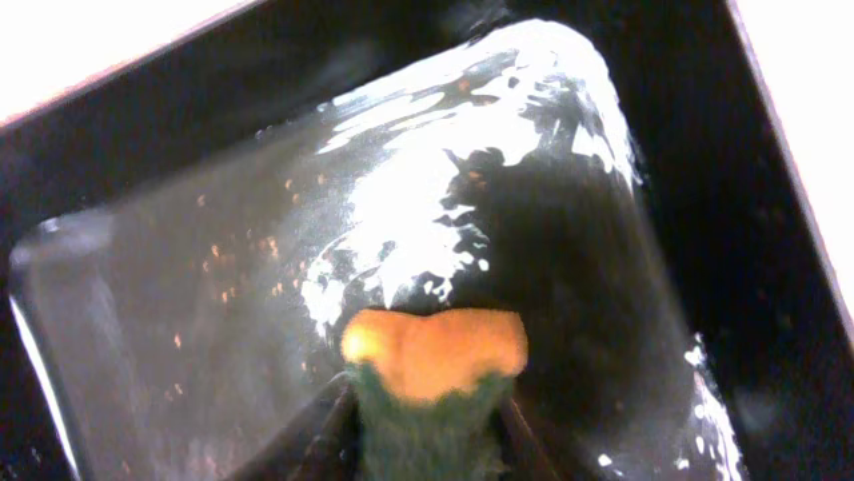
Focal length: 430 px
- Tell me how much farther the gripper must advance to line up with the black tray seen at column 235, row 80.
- Close to 29 millimeters.
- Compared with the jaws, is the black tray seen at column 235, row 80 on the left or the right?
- The black tray seen at column 235, row 80? left.
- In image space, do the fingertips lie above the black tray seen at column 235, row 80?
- No.
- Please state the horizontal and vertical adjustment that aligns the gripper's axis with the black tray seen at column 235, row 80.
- You'd move 42 millimeters to the left and 63 millimeters up.
